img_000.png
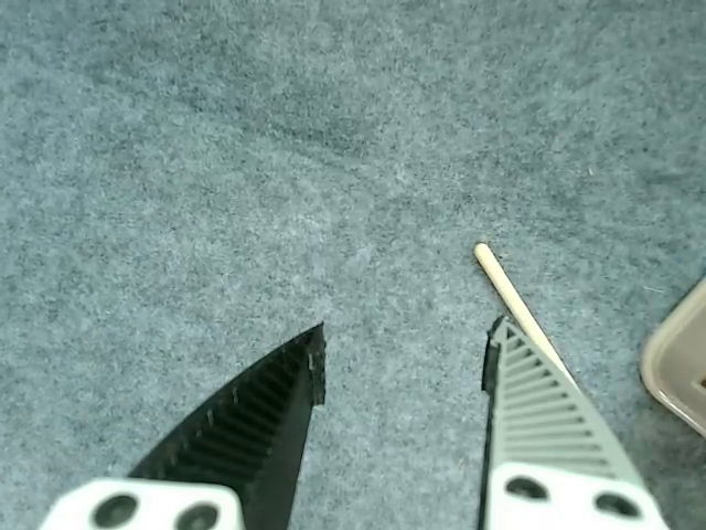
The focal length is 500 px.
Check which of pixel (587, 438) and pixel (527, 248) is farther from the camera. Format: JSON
{"value": "pixel (527, 248)"}
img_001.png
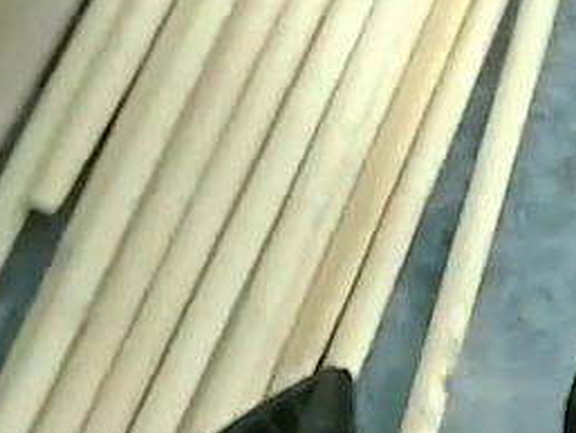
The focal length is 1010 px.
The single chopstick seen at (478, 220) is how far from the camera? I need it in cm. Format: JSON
{"value_cm": 15.8}
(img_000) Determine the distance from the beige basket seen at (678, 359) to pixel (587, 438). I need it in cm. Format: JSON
{"value_cm": 11.7}
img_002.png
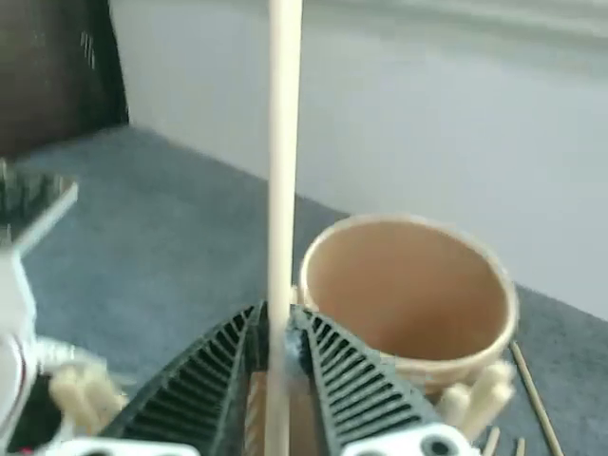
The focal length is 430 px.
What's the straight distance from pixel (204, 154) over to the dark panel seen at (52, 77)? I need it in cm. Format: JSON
{"value_cm": 22.2}
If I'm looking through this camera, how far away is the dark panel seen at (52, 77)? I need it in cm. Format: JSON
{"value_cm": 58.5}
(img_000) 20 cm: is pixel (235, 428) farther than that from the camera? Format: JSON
{"value": false}
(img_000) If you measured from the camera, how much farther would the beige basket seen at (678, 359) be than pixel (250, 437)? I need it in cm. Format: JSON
{"value_cm": 8.8}
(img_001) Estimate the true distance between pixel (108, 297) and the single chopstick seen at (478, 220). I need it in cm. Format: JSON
{"value_cm": 5.7}
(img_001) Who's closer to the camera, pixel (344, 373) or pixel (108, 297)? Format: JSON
{"value": "pixel (344, 373)"}
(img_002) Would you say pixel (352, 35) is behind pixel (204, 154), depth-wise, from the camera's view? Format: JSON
{"value": false}
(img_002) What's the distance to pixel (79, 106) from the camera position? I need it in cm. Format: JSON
{"value_cm": 63.1}
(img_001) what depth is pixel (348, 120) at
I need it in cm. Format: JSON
{"value_cm": 15.9}
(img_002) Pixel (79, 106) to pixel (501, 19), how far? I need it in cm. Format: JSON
{"value_cm": 57.0}
